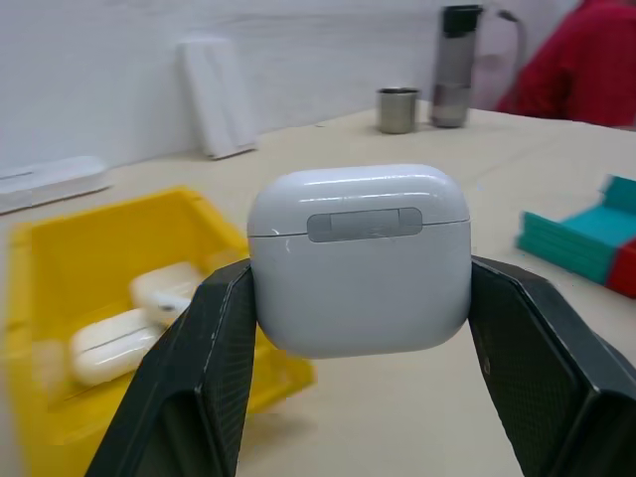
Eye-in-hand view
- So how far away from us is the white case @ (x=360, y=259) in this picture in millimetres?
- 87 mm
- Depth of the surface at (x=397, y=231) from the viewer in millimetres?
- 87 mm
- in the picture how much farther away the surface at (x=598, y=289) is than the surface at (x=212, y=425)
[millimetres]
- 232 mm
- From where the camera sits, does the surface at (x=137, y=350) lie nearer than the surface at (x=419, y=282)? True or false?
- false
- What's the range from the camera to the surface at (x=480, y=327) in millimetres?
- 88 mm
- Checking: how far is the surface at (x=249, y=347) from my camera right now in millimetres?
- 87 mm
